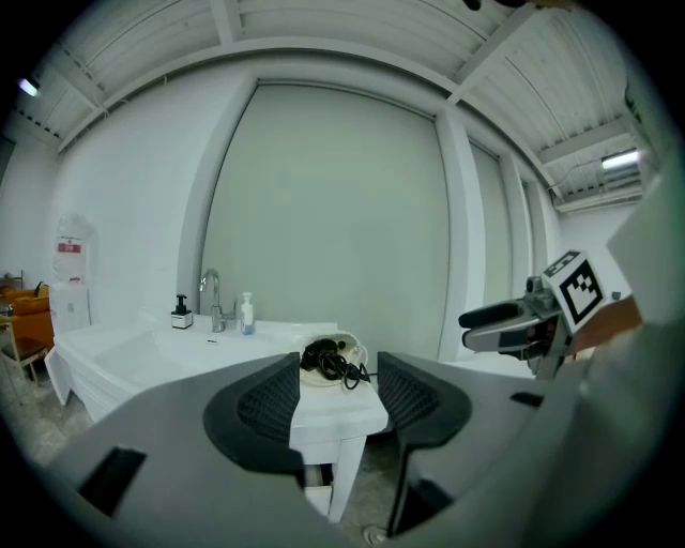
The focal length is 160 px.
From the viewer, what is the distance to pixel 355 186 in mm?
907

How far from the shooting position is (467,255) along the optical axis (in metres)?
0.908

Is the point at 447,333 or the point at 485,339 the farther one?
the point at 447,333

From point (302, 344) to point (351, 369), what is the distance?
142 millimetres

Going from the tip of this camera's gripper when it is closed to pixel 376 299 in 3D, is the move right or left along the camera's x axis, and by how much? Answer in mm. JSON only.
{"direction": "right", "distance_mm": 184}

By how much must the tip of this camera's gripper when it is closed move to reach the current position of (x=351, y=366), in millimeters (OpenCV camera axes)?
(13, 182, 262)

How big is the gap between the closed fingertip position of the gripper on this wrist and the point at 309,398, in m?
0.304

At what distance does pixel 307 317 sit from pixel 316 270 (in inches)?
10.17

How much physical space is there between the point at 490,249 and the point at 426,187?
85.0 centimetres

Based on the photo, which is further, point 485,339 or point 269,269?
point 269,269

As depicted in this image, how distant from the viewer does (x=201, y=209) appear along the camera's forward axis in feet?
2.242

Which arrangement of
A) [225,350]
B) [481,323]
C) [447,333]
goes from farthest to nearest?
[447,333] → [225,350] → [481,323]

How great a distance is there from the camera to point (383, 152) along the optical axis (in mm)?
956

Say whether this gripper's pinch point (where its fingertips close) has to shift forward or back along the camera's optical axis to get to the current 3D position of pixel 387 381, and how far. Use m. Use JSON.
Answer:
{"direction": "back", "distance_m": 0.029}

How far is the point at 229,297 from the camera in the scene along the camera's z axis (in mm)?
757

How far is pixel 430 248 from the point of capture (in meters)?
1.014

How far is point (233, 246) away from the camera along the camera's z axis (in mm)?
768

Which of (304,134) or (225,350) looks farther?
(304,134)

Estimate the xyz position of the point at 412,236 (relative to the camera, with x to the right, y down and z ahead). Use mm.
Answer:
(448, -242, 982)

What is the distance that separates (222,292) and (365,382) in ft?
2.717

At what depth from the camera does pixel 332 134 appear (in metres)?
0.885

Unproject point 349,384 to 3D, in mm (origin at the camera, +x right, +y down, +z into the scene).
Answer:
(15, 271, 345)

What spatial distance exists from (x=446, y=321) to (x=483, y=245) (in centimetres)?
60.7

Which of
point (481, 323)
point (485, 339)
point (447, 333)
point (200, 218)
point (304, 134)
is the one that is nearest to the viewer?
point (485, 339)

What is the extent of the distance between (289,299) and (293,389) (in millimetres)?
780

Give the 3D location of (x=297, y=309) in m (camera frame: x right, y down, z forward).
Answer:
(-0.246, 0.195, 0.829)

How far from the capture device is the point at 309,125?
856 millimetres
